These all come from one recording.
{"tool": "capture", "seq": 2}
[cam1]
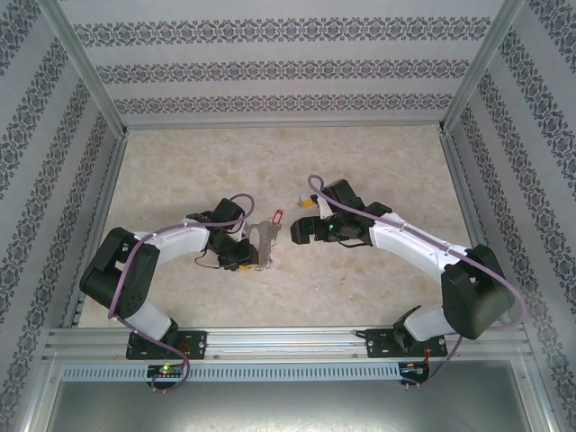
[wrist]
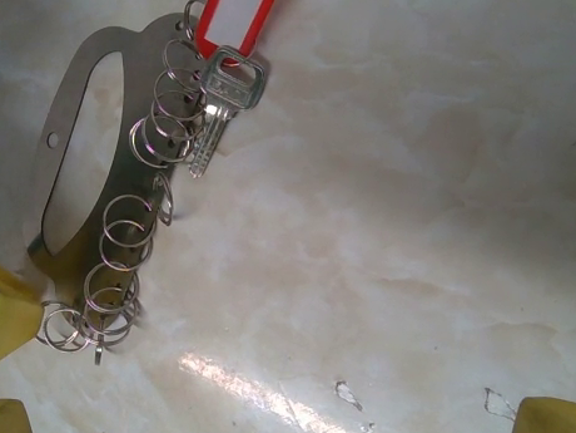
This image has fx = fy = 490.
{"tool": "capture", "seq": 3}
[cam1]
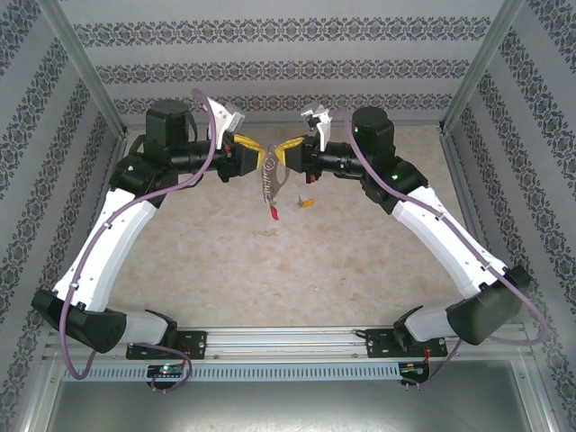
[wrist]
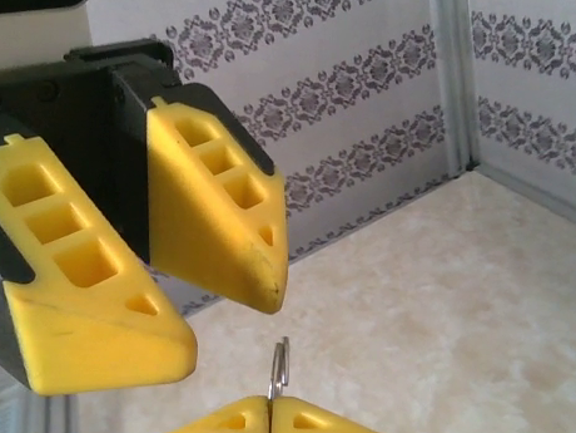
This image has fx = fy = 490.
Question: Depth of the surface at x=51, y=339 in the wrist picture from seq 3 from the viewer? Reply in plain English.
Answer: Measured from the camera, the surface at x=51, y=339 in the wrist picture from seq 3 is 96 millimeters away.

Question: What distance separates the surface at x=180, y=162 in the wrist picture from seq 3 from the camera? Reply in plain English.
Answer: The surface at x=180, y=162 in the wrist picture from seq 3 appears at a camera distance of 136 millimeters.

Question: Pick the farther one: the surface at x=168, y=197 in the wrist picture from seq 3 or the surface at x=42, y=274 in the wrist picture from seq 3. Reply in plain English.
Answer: Measured from the camera, the farther of the surface at x=168, y=197 in the wrist picture from seq 3 and the surface at x=42, y=274 in the wrist picture from seq 3 is the surface at x=168, y=197 in the wrist picture from seq 3.

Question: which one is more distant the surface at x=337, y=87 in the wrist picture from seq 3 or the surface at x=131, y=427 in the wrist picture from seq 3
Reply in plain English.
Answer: Ranking the surface at x=337, y=87 in the wrist picture from seq 3 and the surface at x=131, y=427 in the wrist picture from seq 3 by depth, the farther comes out as the surface at x=337, y=87 in the wrist picture from seq 3.

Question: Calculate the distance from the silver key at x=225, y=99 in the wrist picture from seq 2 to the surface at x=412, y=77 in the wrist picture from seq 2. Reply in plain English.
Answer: The silver key at x=225, y=99 in the wrist picture from seq 2 and the surface at x=412, y=77 in the wrist picture from seq 2 sit about 73 millimeters from each other.

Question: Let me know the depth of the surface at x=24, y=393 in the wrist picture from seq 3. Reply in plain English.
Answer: The depth of the surface at x=24, y=393 in the wrist picture from seq 3 is 701 millimeters.

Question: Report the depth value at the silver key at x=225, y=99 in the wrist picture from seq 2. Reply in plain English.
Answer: The estimated depth of the silver key at x=225, y=99 in the wrist picture from seq 2 from the camera is 200 millimeters.

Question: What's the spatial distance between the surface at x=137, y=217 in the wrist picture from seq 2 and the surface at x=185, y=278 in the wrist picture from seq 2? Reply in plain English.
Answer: The distance of the surface at x=137, y=217 in the wrist picture from seq 2 from the surface at x=185, y=278 in the wrist picture from seq 2 is about 36 millimeters.

